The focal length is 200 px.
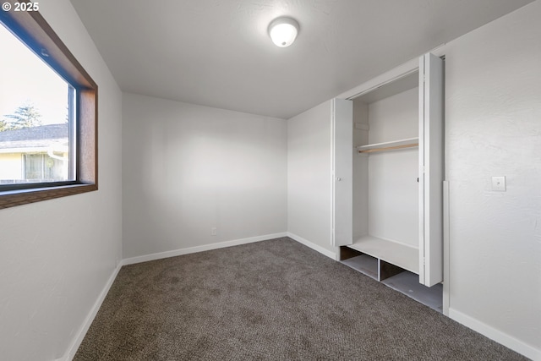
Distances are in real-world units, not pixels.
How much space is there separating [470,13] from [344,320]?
2589mm

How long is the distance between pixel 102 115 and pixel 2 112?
1.20 meters

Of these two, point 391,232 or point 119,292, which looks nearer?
point 119,292

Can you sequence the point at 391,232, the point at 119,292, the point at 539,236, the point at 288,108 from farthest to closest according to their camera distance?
the point at 288,108
the point at 391,232
the point at 119,292
the point at 539,236

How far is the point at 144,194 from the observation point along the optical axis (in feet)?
9.68

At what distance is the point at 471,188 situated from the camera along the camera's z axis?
65.6 inches

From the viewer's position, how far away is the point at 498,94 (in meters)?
1.53

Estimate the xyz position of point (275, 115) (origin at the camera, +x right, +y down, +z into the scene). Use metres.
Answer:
(0.09, -1.25, 3.90)

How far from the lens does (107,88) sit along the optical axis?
2.21m

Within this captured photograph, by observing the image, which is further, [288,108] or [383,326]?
[288,108]

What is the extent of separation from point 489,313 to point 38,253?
3.02 metres

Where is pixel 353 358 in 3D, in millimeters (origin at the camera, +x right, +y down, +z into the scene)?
(571, 1224, 1393)

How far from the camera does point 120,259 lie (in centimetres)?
273

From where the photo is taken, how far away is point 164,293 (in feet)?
7.03

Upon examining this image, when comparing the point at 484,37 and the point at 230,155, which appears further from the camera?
the point at 230,155

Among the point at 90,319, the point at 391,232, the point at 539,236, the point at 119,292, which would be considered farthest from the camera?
the point at 391,232

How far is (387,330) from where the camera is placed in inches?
64.6

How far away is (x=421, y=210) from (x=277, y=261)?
1.91 meters

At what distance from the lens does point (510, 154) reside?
148 cm

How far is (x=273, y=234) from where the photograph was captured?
3988 millimetres

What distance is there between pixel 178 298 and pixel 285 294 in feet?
3.60

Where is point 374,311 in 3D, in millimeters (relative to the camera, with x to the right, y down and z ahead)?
(959, 1214, 1880)

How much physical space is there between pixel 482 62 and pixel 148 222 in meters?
4.04
